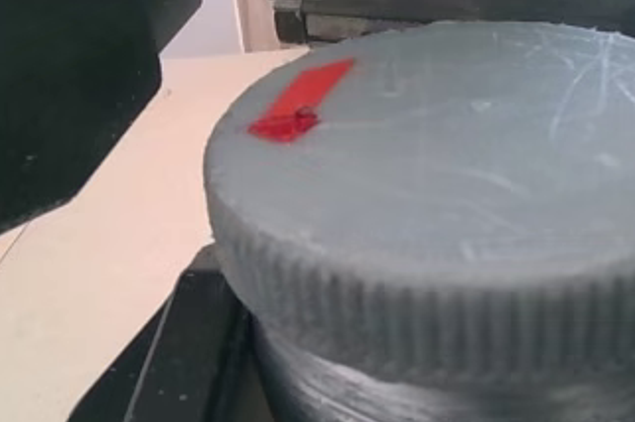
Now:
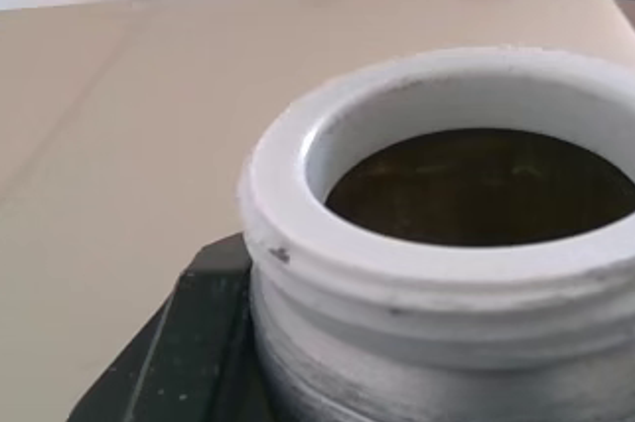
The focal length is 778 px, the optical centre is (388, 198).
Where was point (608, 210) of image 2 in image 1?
moved
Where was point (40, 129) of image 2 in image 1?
hidden
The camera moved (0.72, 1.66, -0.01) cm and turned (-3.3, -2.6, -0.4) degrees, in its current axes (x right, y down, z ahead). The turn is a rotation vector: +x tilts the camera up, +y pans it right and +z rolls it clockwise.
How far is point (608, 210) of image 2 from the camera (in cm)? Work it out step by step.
Same point in image 1: it moved, so can't triangulate
Depth by eye ≈ 7.7 cm
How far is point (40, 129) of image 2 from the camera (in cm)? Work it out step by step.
Same point in image 1: hidden, so can't triangulate
Depth by eye ≈ 51.1 cm
